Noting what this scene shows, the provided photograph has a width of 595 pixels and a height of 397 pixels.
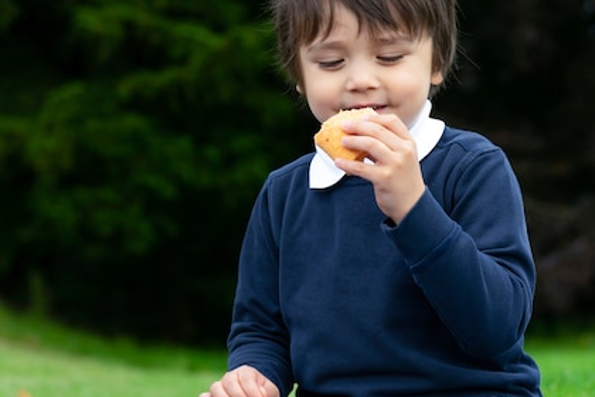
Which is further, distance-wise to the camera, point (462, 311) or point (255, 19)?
point (255, 19)

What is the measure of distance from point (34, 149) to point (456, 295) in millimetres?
11067

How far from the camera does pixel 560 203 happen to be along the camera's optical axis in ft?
46.7

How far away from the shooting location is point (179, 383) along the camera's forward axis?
8.95 m

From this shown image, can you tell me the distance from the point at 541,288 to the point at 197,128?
4357 millimetres

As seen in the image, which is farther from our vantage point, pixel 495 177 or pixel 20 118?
pixel 20 118

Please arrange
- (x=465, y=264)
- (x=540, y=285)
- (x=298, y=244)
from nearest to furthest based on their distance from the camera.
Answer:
(x=465, y=264)
(x=298, y=244)
(x=540, y=285)

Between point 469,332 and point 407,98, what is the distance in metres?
0.58

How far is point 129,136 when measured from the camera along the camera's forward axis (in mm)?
13154

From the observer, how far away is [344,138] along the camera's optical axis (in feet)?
8.11

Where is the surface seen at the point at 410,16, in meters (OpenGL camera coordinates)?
(0.27, 0.43, -2.75)

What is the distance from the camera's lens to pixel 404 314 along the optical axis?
270 centimetres

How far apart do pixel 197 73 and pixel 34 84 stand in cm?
246

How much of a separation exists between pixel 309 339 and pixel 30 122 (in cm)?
1124

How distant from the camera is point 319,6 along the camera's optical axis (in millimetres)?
2774

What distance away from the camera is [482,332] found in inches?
98.7

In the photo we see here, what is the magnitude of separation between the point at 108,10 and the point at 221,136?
6.40 ft

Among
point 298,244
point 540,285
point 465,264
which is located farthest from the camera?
point 540,285

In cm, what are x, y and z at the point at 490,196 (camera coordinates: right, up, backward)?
(44, 1, -268)

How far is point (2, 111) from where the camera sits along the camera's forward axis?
14.0 meters

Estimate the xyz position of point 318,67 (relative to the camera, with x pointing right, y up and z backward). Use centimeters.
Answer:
(5, 32, -279)

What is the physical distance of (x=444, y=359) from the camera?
2.70 m

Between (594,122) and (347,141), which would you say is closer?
(347,141)
